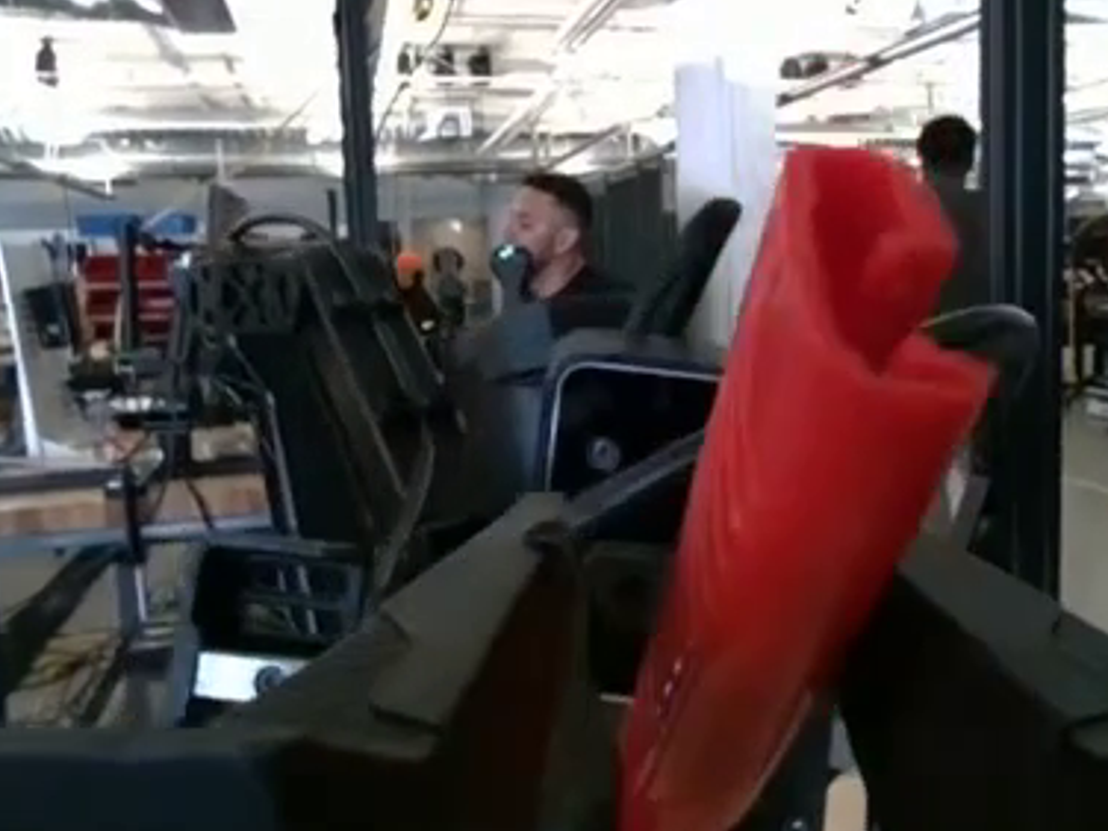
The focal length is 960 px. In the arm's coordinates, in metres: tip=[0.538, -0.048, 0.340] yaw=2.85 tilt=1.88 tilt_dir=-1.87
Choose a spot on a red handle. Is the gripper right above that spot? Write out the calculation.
Red handle: pixel (803, 481)
Spot straight below the gripper: (718, 825)
Error right in the image: about 0.005 m
Error up in the image: about -0.038 m (measured parallel to the ground, though from here the point appears above the landing spot)
Image right, in the arm's axes = (cos(yaw), sin(yaw)) = (cos(2.85), sin(2.85)) = (-0.958, 0.287)
Image up, in the arm's axes = (-sin(yaw), cos(yaw)) = (-0.287, -0.958)
Move = error right * image right + error up * image up = 0.005 * (-0.958, 0.287) + (-0.038) * (-0.287, -0.958) = (0.006, 0.038) m
Goal = tip + move = (0.538, -0.048) + (0.006, 0.038) = (0.544, -0.010) m
Length of the move = sqrt(0.006^2 + 0.038^2) = 0.038 m
Lined up (within 0.02 m)? 0.038 >= 0.02, so no
